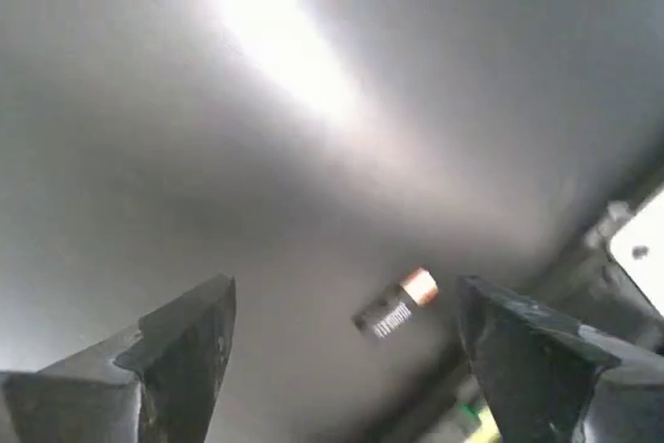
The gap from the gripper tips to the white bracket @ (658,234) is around 7.0 in.
